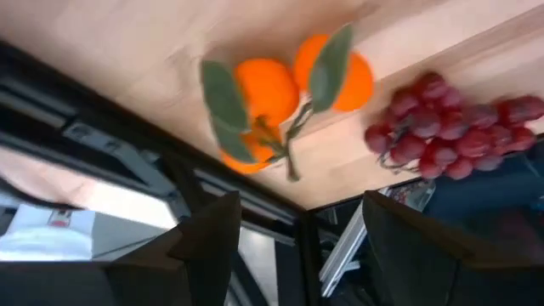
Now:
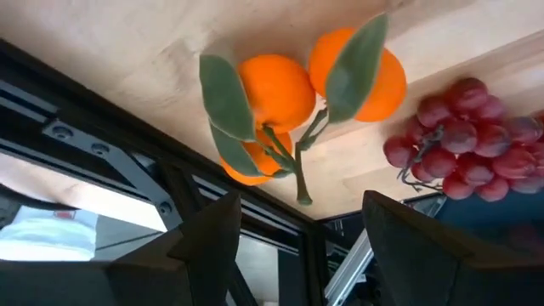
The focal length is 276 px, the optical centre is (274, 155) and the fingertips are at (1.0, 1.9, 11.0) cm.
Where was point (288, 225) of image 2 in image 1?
[284, 215]
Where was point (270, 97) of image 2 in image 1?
[261, 95]
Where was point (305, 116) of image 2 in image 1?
[292, 110]
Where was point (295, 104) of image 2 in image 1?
[283, 101]
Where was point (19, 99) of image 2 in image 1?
[42, 103]
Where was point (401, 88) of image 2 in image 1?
[370, 83]
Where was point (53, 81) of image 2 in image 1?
[72, 88]
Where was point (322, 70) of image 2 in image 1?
[304, 71]
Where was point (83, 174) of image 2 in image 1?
[95, 172]
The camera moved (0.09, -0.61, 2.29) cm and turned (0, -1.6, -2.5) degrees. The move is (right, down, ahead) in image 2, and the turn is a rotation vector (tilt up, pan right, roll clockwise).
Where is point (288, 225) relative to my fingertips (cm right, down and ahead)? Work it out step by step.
Match in image 1: (284, 215)
Lens distortion: small
Corrected for the turn = (284, 215) rotated by (0, 1.6, 2.5) degrees = (289, 216)
Parallax in y = 216 - 225 = -9 px, too small to triangulate
Depth by eye ≈ 31.6 cm
Right of the camera = (x - centre x) * depth / focal length = (288 - 274) * 31.6 / 276 = 1.6 cm
Down from the camera = (y - centre y) * depth / focal length = (225 - 155) * 31.6 / 276 = 8.0 cm
Offset = (right, down, depth) - fingertips = (1.6, 8.0, 31.6) - (1.0, 1.9, 11.0) = (0.6, 6.1, 20.6) cm
If I closed now, would that point be between the fingertips? no
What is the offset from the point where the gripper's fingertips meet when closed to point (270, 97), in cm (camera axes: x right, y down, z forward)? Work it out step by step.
Match in image 1: (261, 95)
Lens distortion: small
Corrected for the turn = (261, 95) rotated by (0, 1.6, 2.5) degrees = (271, 95)
Parallax in y = 95 - 97 = -2 px, too small to triangulate
Depth by eye ≈ 11.9 cm
Right of the camera = (x - centre x) * depth / focal length = (270 - 274) * 11.9 / 276 = -0.2 cm
Down from the camera = (y - centre y) * depth / focal length = (97 - 155) * 11.9 / 276 = -2.5 cm
Offset = (right, down, depth) - fingertips = (-0.2, -2.5, 11.9) - (1.0, 1.9, 11.0) = (-1.2, -4.4, 0.9) cm
If I closed now, would that point be between the fingertips? no
